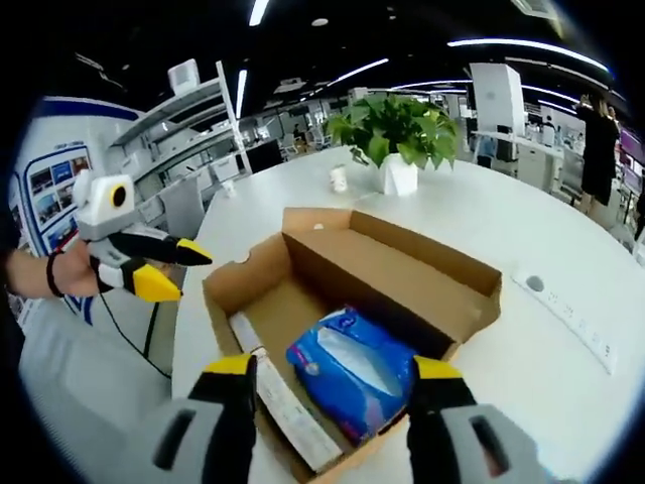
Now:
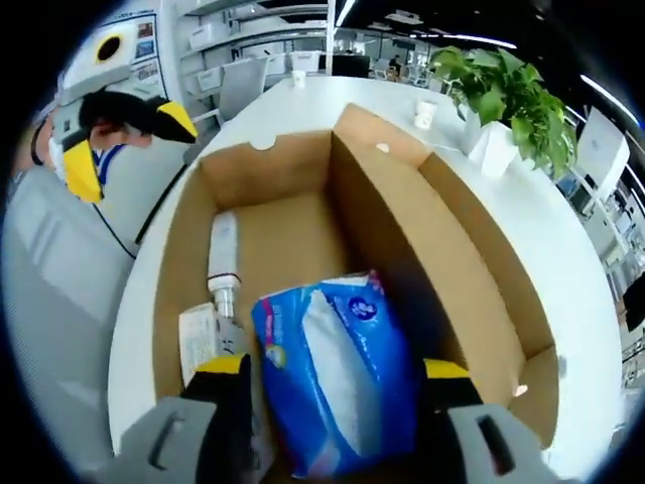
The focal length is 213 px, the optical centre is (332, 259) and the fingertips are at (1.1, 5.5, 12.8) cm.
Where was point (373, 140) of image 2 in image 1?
[310, 225]
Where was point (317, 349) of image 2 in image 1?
[334, 353]
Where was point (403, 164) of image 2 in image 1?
[337, 231]
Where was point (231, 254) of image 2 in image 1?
[254, 335]
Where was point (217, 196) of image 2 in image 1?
[224, 306]
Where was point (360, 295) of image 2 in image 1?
[343, 317]
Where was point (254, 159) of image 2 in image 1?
[240, 271]
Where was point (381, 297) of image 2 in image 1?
[355, 312]
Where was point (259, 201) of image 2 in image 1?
[253, 299]
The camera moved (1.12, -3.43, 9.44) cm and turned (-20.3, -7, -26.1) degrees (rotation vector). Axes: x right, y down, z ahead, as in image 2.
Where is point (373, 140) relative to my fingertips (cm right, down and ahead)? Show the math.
Match in image 1: (310, 225)
Lens distortion: too large to triangulate
Depth ~ 22.7 cm
Right of the camera ~ 5.0 cm
Down from the camera ~ -14.5 cm
Offset = (right, down, depth) - fingertips = (5.0, -14.5, 22.7) - (1.1, 5.5, 12.8) = (3.9, -20.0, 9.9) cm
Between the fingers? no
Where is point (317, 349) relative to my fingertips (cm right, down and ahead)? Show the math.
Match in image 1: (334, 353)
Lens distortion: small
With the camera's turn undone = (334, 353) rotated by (20.3, 7, 26.1) degrees = (336, 272)
Parallax in y = 272 - 349 = -77 px
Pixels from centre = 272 - 259 = 13 px
Depth = (focal length * move down - pixels from centre * move ahead) / parallax = (213 * (-3.43) - 13 * 9.44) / (-77) = (-730.59 - 122.72) / (-77) = -853.31 / (-77) = 11.1 cm
Right of the camera ~ -0.8 cm
Down from the camera ~ 5.1 cm
Offset = (right, down, depth) - fingertips = (-0.8, 5.1, 11.1) - (1.1, 5.5, 12.8) = (-1.9, -0.4, -1.7) cm
Between the fingers? yes
